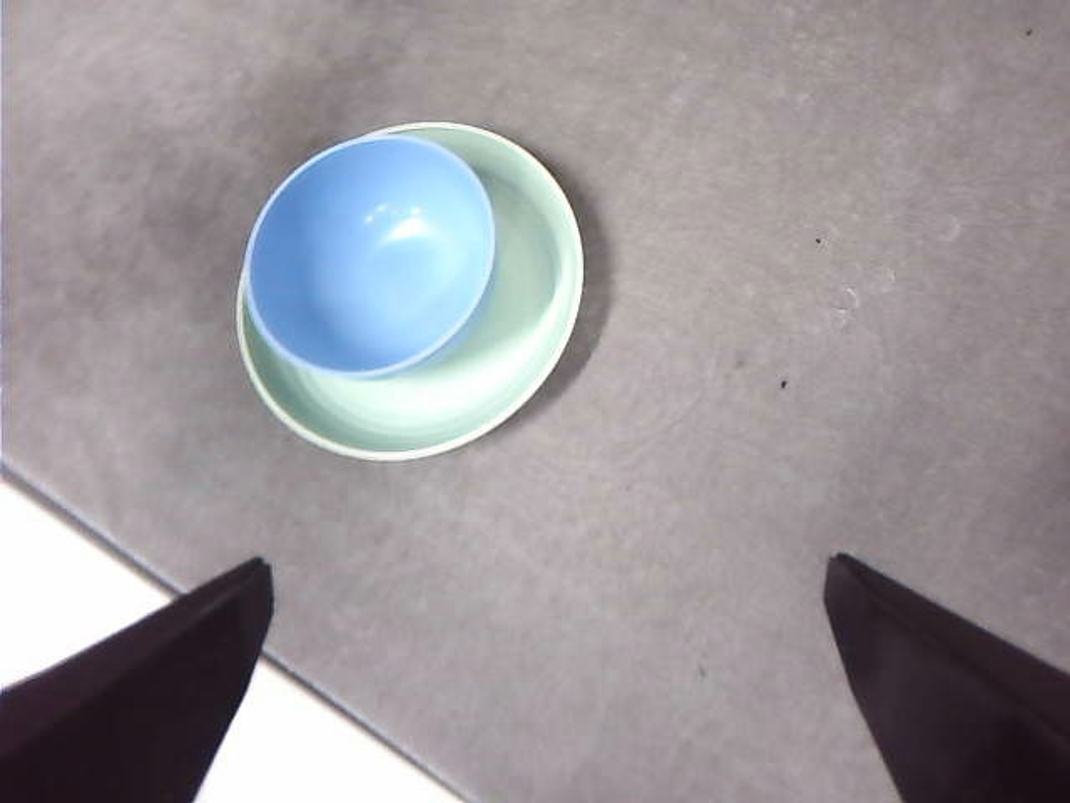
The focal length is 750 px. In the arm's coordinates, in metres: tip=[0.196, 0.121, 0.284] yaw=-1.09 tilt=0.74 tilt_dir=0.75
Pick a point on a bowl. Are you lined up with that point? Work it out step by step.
Bowl: pixel (370, 251)
Going straight down, the gripper lands at: (674, 637)
Error right in the image ≈ -0.166 m
Error up in the image ≈ 0.214 m
Image right, in the arm's axes = (cos(yaw), sin(yaw)) = (cos(-1.09), sin(-1.09)) = (0.462, -0.887)
Image up, in the arm's axes = (-sin(yaw), cos(yaw)) = (0.887, 0.462)
Move = error right × image right + error up × image up = -0.166 × (0.462, -0.887) + 0.214 × (0.887, 0.462) = (0.113, 0.246) m
New position = tip + move = (0.196, 0.121) + (0.113, 0.246) = (0.309, 0.367) m
Length of the move = √(0.113² + 0.246²) = 0.271 m
Lined up (within 0.02 m)? 0.271 ≥ 0.02, so no
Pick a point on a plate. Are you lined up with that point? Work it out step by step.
Plate: pixel (527, 320)
Going straight down, the gripper lands at: (674, 637)
Error right in the image ≈ -0.072 m
Error up in the image ≈ 0.166 m
Image right, in the arm's axes = (cos(yaw), sin(yaw)) = (cos(-1.09), sin(-1.09)) = (0.462, -0.887)
Image up, in the arm's axes = (-sin(yaw), cos(yaw)) = (0.887, 0.462)
Move = error right × image right + error up × image up = -0.072 × (0.462, -0.887) + 0.166 × (0.887, 0.462) = (0.114, 0.141) m
New position = tip + move = (0.196, 0.121) + (0.114, 0.141) = (0.310, 0.262) m
Length of the move = √(0.114² + 0.141²) = 0.181 m
Lined up (within 0.02 m)? 0.181 ≥ 0.02, so no
